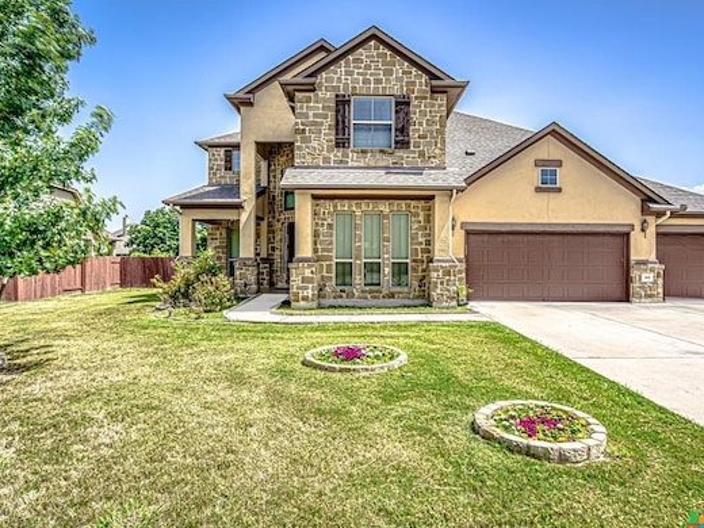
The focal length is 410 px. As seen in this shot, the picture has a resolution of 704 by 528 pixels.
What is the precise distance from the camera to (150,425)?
4517mm

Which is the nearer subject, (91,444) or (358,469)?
(358,469)

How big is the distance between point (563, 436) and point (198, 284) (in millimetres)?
11744

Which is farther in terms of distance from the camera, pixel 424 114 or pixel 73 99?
pixel 424 114

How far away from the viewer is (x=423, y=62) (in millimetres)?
12748

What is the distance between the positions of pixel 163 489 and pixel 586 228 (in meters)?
14.7

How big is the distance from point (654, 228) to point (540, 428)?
13.9 meters

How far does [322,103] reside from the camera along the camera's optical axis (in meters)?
13.0

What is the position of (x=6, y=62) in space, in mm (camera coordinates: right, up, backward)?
(-5593, 3267, -6924)

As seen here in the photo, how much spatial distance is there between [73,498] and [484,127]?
1990cm

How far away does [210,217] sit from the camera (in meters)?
16.2

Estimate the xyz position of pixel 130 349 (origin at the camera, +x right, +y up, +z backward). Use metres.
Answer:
(-4.18, -1.63, -7.97)

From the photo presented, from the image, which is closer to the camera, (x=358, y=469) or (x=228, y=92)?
(x=358, y=469)

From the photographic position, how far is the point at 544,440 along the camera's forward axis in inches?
143

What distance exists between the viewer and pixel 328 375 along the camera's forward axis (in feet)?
19.5

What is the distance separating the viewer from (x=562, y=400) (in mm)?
4791

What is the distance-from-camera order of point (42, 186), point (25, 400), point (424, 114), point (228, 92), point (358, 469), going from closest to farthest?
point (358, 469), point (25, 400), point (42, 186), point (424, 114), point (228, 92)

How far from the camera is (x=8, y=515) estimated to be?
10.1ft

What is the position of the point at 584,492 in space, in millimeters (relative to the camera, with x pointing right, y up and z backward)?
(1772, -1735, -3007)

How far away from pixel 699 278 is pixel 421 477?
58.3 ft

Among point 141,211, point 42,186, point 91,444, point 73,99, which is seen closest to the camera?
point 91,444

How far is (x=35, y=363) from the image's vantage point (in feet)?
23.7

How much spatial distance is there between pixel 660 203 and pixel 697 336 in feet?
24.7
